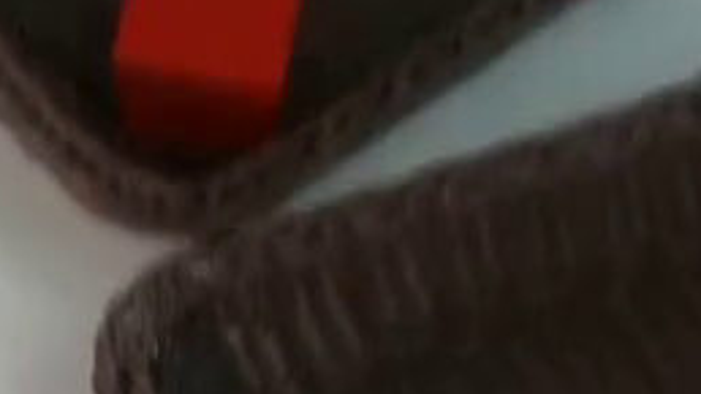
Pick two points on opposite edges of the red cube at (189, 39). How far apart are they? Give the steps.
Physical size ≈ 5.1 cm
Edge pixels: (119, 27), (292, 58)
Size in pixels = sqrt((292 - 119)^2 + (58 - 27)^2) = 176 px
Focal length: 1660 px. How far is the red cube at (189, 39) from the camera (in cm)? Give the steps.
Distance from the camera = focal length * physical size / size in pixels = 1660 * 5.1 / 176 = 48.1 cm
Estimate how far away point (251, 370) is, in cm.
45.9
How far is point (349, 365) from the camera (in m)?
0.469
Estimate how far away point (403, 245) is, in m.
0.453
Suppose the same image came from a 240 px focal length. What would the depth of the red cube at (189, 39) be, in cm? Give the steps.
Distance from the camera = focal length * physical size / size in pixels = 240 * 5.1 / 176 = 7.0 cm
